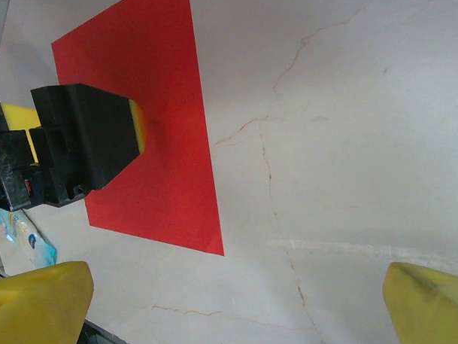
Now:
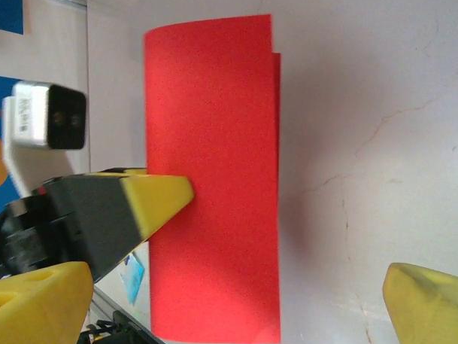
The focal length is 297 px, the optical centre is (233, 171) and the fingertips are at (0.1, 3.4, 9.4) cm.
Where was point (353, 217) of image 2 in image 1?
[275, 166]
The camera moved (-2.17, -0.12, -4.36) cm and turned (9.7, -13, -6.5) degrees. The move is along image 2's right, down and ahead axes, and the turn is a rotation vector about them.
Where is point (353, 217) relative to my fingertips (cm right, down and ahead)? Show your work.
Match in image 1: (275, 166)
Lens distortion: small
Corrected for the turn = (275, 166) rotated by (-9.7, 13, 6.5) degrees = (346, 227)
Shift in y = 227 - 217 = 10 px
Pixels from centre = 227 - 171 = 56 px
Depth = (focal length * move down - pixels from centre * move ahead) / shift = (297 * (-0.12) - 56 * (-4.36)) / 10 = (-35.64 - (-244.16)) / 10 = 208.52 / 10 = 20.9 cm
Right of the camera = (x - centre x) * depth / focal length = (353 - 233) * 20.9 / 297 = 8.4 cm
Down from the camera = (y - centre y) * depth / focal length = (217 - 171) * 20.9 / 297 = 3.2 cm
Offset = (right, down, depth) - fingertips = (8.4, 3.2, 20.9) - (0.1, 3.4, 9.4) = (8.3, -0.2, 11.5) cm
Is that point where the fingertips would close? no
